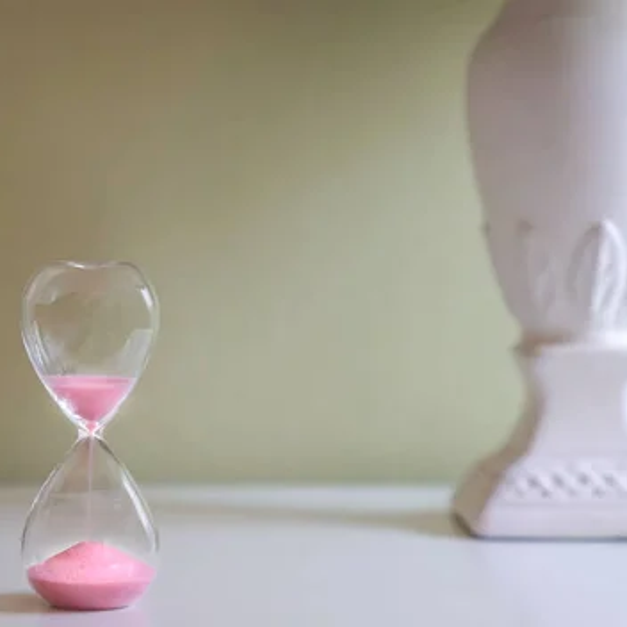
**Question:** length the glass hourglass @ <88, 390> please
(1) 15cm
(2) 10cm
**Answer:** 1

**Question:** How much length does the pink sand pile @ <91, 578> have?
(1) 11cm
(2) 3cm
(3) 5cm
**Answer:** 3

